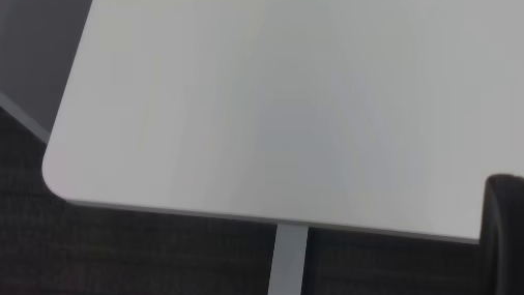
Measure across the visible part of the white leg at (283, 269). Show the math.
Actual size ≈ 6.3 cm
Endpoints: (271, 268), (302, 271)
Size in pixels = √((302 - 271)² + (271 - 268)²) = 31 px
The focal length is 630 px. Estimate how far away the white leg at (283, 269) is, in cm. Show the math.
Depth = focal length · actual size / size in pixels = 630 · 6.3 / 31 = 128.0 cm
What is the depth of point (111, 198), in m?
0.480
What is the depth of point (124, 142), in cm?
49.9
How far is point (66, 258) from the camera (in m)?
1.331
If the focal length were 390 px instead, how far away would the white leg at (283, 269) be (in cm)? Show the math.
Depth = focal length · actual size / size in pixels = 390 · 6.3 / 31 = 79.3 cm
